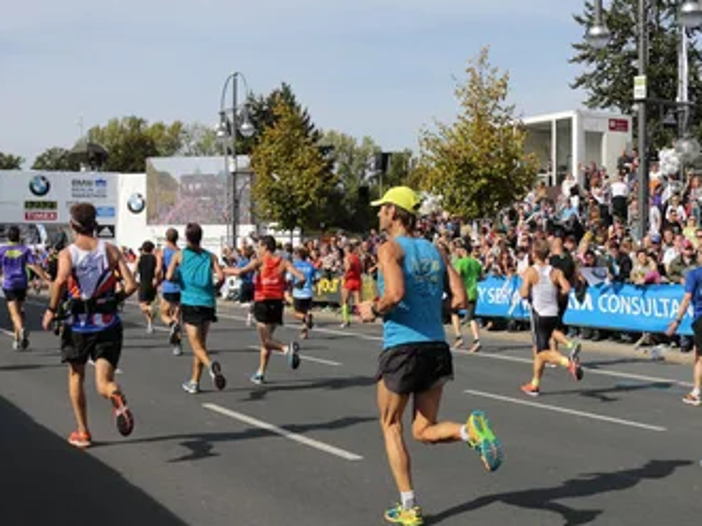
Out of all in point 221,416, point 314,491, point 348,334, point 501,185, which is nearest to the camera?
point 314,491

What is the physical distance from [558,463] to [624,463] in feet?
1.70

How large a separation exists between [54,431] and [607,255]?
13.1 metres

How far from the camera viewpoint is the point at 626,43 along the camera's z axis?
221 ft

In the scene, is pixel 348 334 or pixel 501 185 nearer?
pixel 348 334

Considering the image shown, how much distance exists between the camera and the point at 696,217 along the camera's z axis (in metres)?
26.0

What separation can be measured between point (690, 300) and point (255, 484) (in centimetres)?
643

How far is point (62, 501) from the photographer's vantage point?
7.32 meters

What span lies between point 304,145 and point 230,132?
40.5ft

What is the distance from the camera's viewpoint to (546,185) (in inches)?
1421

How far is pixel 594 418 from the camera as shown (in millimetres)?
10761

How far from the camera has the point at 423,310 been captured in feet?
21.1

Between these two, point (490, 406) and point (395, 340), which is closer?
point (395, 340)

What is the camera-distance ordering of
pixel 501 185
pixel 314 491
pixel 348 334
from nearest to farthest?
pixel 314 491 → pixel 348 334 → pixel 501 185

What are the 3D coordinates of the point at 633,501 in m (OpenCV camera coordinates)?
(1.88, 1.59, 7.09)

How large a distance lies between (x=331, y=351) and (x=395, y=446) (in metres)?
12.3

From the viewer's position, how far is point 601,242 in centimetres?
2470

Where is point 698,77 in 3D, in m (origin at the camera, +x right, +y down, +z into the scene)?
(22.02, -11.78, 68.08)

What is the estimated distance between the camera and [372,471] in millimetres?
8162

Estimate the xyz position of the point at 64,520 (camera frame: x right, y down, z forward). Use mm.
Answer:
(-1753, 1585, 6803)

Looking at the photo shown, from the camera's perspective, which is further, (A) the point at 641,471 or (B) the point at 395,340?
(A) the point at 641,471

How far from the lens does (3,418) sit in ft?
36.0

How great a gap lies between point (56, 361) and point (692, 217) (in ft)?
52.7
